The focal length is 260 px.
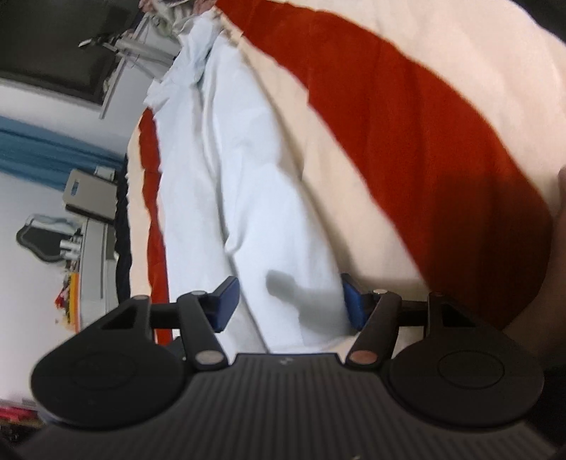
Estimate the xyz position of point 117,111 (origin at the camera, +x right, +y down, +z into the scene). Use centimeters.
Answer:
(-122.7, -78.6, 150.1)

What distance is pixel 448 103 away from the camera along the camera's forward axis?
5.47 inches

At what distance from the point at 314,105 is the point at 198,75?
0.311 meters

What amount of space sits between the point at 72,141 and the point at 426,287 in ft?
7.350

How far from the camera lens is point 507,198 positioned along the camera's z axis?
109 mm

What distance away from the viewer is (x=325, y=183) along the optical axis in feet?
0.648

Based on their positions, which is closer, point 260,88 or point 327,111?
point 327,111

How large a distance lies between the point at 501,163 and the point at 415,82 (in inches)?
3.33

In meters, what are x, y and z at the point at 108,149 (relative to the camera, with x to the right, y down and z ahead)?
(-1.406, -0.552, 1.670)

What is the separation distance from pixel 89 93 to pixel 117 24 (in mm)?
552

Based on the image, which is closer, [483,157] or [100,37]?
[483,157]

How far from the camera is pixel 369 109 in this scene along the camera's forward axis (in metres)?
0.176

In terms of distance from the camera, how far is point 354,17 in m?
0.198

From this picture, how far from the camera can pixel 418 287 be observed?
0.462ft

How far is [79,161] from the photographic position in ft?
4.916

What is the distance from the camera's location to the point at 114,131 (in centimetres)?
159.2

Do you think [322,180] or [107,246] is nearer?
[322,180]

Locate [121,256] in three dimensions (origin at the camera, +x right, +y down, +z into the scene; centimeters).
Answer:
(-39.3, 8.7, 53.0)

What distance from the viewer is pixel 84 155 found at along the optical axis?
1.509 meters

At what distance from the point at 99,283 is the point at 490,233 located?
1528 millimetres

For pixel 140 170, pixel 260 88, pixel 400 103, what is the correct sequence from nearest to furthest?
pixel 400 103
pixel 260 88
pixel 140 170

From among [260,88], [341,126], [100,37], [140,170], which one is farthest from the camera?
[100,37]

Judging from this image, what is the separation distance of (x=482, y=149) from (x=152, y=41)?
1.771 meters
